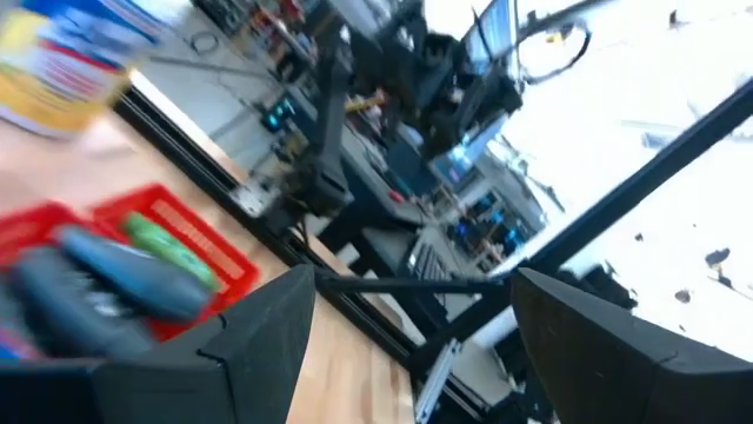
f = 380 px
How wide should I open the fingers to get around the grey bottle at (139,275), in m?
about 0.041 meters
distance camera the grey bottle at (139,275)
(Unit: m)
about 0.315 meters
